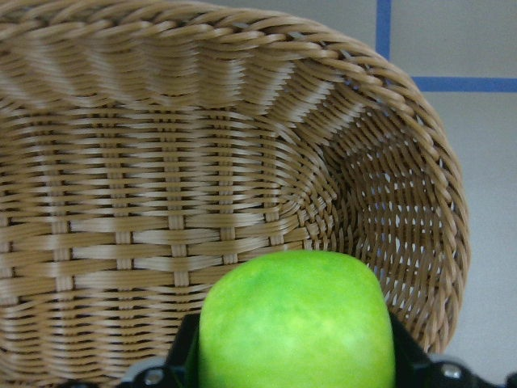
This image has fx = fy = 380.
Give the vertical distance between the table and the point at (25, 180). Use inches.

0.8

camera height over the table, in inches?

9.9

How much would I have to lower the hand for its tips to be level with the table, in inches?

4.2

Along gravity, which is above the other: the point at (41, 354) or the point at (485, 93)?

point at (41, 354)

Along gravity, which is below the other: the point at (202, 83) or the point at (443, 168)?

point at (202, 83)

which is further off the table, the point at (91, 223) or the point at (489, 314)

point at (91, 223)

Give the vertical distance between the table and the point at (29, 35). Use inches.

3.0

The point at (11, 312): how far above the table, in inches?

1.0

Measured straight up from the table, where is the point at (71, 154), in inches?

0.8

